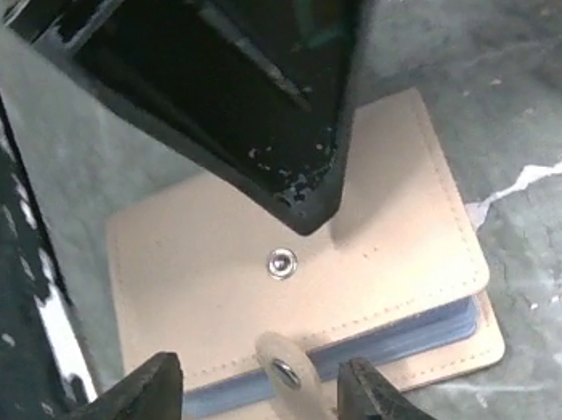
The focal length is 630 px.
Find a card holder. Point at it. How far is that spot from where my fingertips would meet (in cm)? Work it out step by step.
Where the fingertips would meet: at (270, 361), depth ~ 14.9 cm
Card holder: at (384, 286), depth ~ 16.6 cm
Ahead = object depth - fingertip depth = 16.6 - 14.9 = 1.7 cm
Right of the fingertips ~ 3.0 cm
Down from the fingertips ~ -1.8 cm
Straight-line distance = sqrt(ahead**2 + right**2 + down**2) = sqrt(1.7**2 + 3.0**2 + (-1.8)**2) = 3.9 cm
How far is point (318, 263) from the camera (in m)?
0.175
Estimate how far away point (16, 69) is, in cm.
24.5
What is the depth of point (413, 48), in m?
0.199
